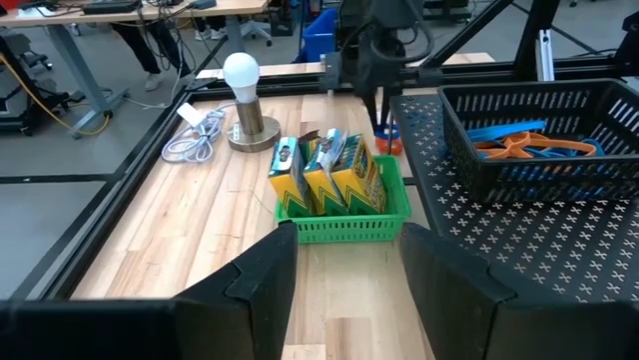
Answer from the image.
TCP aim correction toward the small black bin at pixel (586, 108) - 23.2 cm right, 2.0 cm up.
gap fingertips the yellow crayon box at pixel (355, 170) - 25.8 cm.
axial distance tip to the small black bin - 20.4 cm.
